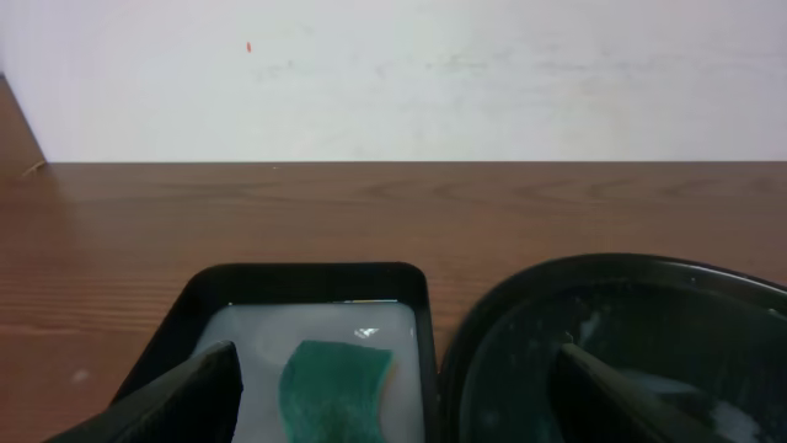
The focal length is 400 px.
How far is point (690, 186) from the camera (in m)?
0.529
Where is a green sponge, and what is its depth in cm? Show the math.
Position in the image: (335, 373)
Opposite edges: (279, 391), (380, 391)
Span in pixels = 380 - 279 = 101 px
Real span: about 6.1 cm
Depth = focal length * real span / span in pixels = 400 * 6.1 / 101 = 24.2 cm
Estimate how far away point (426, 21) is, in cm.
50.0
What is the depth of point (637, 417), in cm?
6.4
